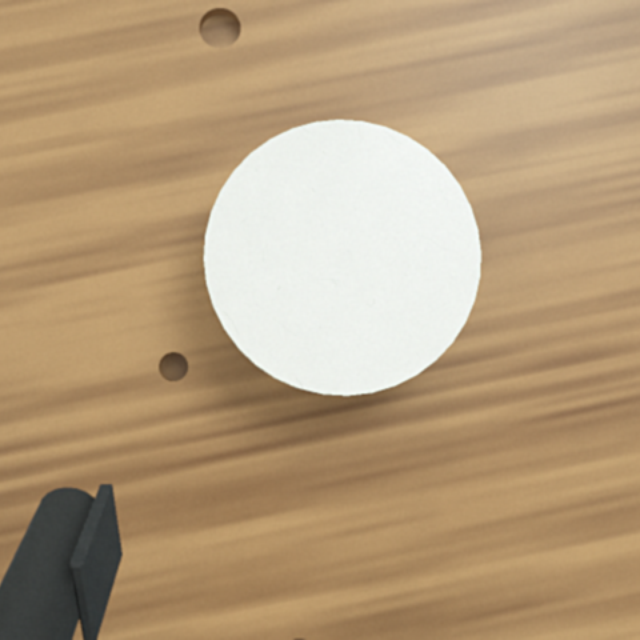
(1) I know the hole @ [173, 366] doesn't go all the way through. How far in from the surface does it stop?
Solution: 0.5 centimeters.
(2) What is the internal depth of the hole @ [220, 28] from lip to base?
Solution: 0.3 centimeters.
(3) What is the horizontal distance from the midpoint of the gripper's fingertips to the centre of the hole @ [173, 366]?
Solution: 3.9 centimeters.
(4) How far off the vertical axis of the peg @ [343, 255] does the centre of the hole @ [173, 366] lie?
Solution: 3.7 centimeters.
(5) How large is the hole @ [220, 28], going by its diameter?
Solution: 0.9 centimeters.
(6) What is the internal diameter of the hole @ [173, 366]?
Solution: 0.6 centimeters.
